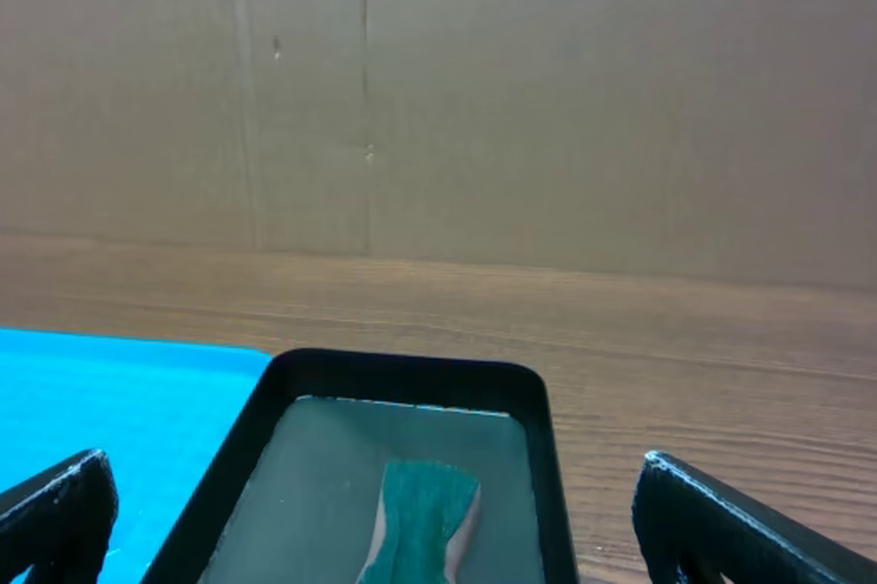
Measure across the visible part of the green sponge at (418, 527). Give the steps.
Physical span: about 4.8 cm
Edge pixels: (377, 518), (469, 540)
Span in the image = sqrt((469 - 377)^2 + (540 - 518)^2) = 95 px
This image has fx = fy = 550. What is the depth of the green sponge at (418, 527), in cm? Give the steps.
Distance from the camera = focal length * physical span / span in the image = 550 * 4.8 / 95 = 27.8 cm
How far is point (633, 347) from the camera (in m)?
0.46
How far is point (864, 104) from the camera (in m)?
0.49
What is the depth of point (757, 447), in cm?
35.3
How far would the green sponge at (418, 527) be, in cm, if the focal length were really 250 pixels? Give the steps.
Distance from the camera = focal length * physical span / span in the image = 250 * 4.8 / 95 = 12.6 cm
